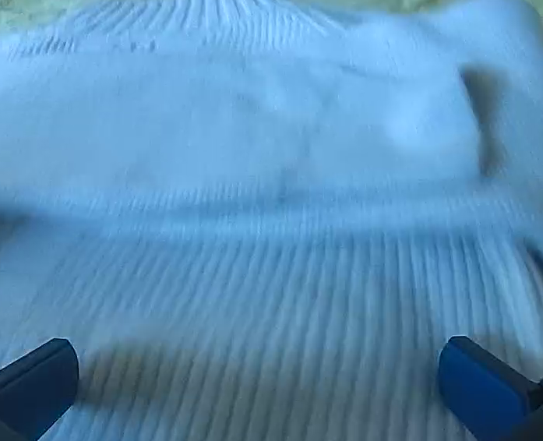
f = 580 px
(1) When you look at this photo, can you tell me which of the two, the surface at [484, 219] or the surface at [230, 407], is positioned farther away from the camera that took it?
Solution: the surface at [484, 219]
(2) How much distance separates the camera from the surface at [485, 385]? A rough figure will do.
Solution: 0.11 metres
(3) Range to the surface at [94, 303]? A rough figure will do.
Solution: 0.17 metres
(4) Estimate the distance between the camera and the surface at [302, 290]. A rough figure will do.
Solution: 0.17 metres
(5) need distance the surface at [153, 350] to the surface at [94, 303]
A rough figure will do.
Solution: 0.03 metres
